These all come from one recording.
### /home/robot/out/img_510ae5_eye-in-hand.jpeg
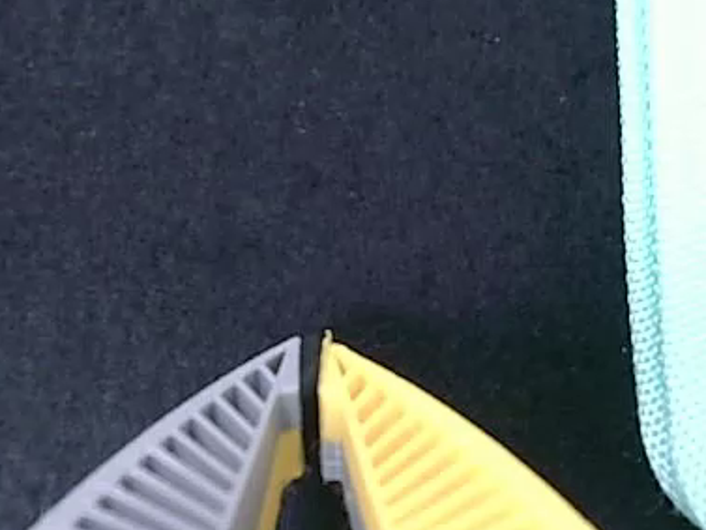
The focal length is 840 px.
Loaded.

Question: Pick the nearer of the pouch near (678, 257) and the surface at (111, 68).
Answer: the pouch near (678, 257)

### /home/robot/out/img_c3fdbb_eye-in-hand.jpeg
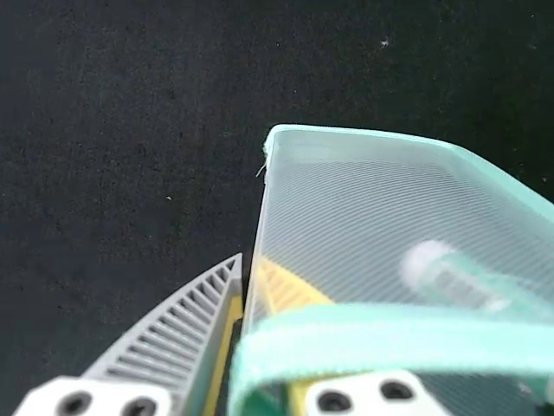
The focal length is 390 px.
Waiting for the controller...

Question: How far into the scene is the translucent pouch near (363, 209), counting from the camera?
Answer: 0.209 m

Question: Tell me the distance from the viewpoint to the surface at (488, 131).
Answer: 0.242 m

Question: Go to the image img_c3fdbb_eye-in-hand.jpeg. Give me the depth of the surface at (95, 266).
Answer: 0.263 m

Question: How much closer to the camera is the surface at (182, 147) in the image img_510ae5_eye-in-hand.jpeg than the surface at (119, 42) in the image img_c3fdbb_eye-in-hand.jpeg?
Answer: 0.105 m

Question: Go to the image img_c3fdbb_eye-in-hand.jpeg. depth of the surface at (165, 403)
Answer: 0.072 m

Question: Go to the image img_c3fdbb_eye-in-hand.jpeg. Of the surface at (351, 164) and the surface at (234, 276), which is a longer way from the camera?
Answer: the surface at (351, 164)

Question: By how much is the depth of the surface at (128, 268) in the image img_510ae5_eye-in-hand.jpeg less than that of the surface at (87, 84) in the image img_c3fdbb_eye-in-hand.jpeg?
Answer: 0.107 m

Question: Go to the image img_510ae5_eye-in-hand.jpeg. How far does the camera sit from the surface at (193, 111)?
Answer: 0.167 m

